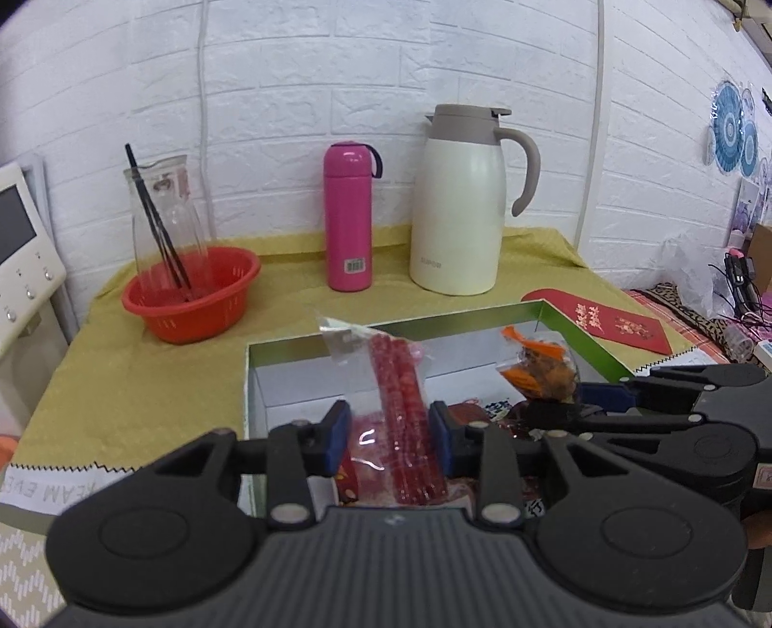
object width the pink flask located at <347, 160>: 6.1 centimeters
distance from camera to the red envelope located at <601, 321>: 44.5 centimeters
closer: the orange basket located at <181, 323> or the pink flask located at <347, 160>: The orange basket
